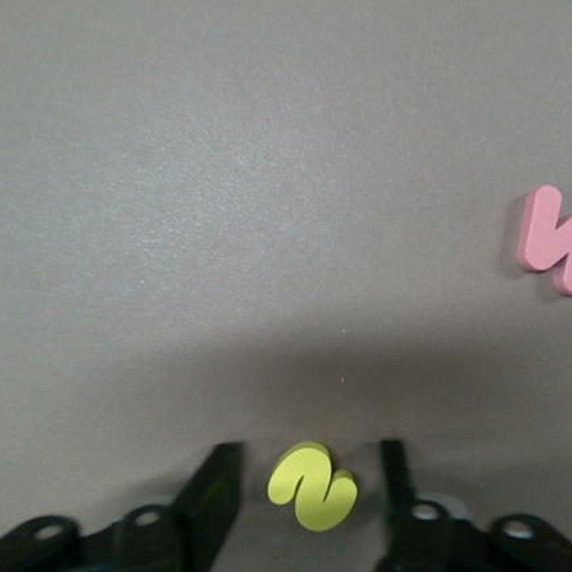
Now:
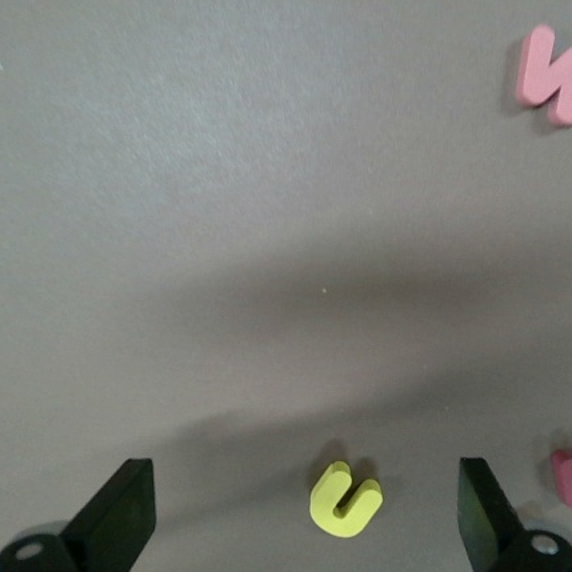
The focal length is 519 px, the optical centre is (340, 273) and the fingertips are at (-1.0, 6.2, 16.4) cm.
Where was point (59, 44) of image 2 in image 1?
[2, 166]
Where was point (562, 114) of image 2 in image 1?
[569, 282]
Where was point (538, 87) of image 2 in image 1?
[542, 251]
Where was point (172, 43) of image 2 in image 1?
[131, 173]
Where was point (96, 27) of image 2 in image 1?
[47, 150]
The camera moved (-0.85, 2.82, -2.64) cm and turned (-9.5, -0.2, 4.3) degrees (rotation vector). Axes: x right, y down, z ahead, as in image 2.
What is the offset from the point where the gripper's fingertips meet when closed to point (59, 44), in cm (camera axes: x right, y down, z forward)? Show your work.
Same point in image 1: (2, 166)
Lens distortion: small
Corrected for the turn = (2, 166) rotated by (9.5, 0.2, -4.3) degrees = (-21, 100)
Disparity in x = -21 - 59 = -80 px
Pixels from centre = -21 - 340 = -361 px
Depth = (focal length * move right - pixels from centre * move ahead) / disparity = (519 * (-0.85) - (-361) * (-2.64)) / (-80) = (-441.15 - 953.04) / (-80) = -1394.19 / (-80) = 17.4 cm
Right of the camera = (x - centre x) * depth / focal length = (59 - 340) * 17.4 / 519 = -9.4 cm
Down from the camera = (y - centre y) * depth / focal length = (44 - 273) * 17.4 / 519 = -7.7 cm
Offset = (right, down, depth) - fingertips = (-9.4, -7.7, 17.4) - (-1.0, 6.2, 16.4) = (-8.4, -13.9, 1.0) cm
Between the fingers? no
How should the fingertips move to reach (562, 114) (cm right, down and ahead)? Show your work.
Same point in image 1: (569, 282)
Lens distortion: small
Corrected for the turn = (569, 282) rotated by (9.5, 0.2, -4.3) degrees = (571, 178)
Disparity in y = 178 - 114 = 64 px
Pixels from centre = 178 - 273 = -95 px
Depth = (focal length * move down - pixels from centre * move ahead) / disparity = (519 * 2.82 - (-95) * (-2.64)) / 64 = (1463.58 - 250.8) / 64 = 1212.78 / 64 = 18.9 cm
Right of the camera ≈ 8.2 cm
Down from the camera ≈ -5.9 cm
Offset = (right, down, depth) - fingertips = (8.2, -5.9, 18.9) - (-1.0, 6.2, 16.4) = (9.2, -12.1, 2.5) cm
Between the fingers? no
